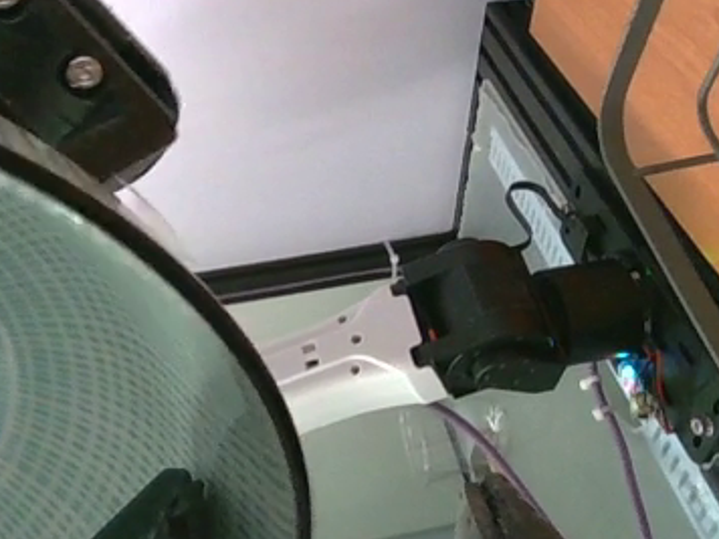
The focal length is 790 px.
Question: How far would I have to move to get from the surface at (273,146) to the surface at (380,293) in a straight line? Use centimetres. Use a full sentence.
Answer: The surface at (273,146) and the surface at (380,293) sit about 30.4 cm from each other.

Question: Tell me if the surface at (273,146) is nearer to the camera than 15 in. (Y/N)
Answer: N

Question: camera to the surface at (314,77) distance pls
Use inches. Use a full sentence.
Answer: The estimated depth of the surface at (314,77) from the camera is 27.6 in.

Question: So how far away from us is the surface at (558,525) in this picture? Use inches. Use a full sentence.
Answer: The camera sees the surface at (558,525) at a depth of 28.5 in.

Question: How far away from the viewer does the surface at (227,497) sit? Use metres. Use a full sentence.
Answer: The z-distance from the camera to the surface at (227,497) is 0.090 m.

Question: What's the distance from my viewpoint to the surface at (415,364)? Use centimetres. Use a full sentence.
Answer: The distance between the lens and the surface at (415,364) is 45.9 cm.

